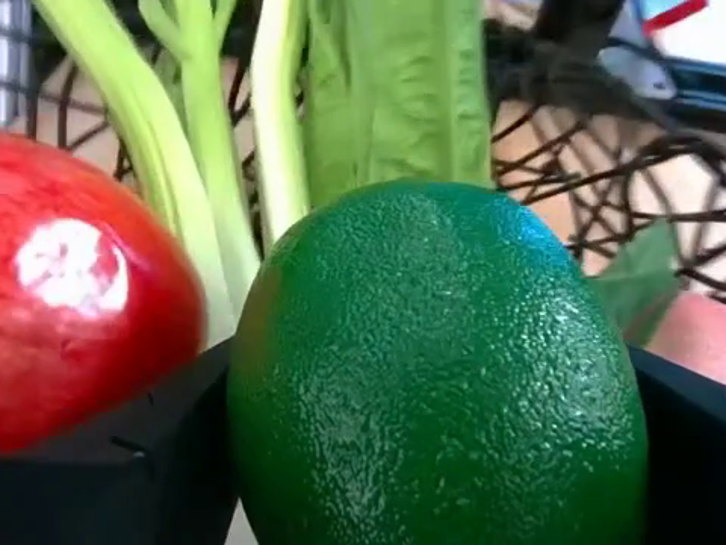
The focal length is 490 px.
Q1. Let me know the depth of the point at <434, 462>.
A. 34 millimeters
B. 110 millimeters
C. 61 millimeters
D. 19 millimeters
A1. C. 61 millimeters

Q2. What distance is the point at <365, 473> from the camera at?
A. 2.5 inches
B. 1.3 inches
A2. A. 2.5 inches

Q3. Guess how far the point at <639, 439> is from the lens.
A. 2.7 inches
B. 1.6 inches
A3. A. 2.7 inches

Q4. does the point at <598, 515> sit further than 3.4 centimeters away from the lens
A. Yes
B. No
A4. A. Yes

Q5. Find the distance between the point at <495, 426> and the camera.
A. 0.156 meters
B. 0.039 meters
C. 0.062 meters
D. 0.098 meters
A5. C. 0.062 meters

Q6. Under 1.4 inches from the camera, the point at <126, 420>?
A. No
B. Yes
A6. A. No

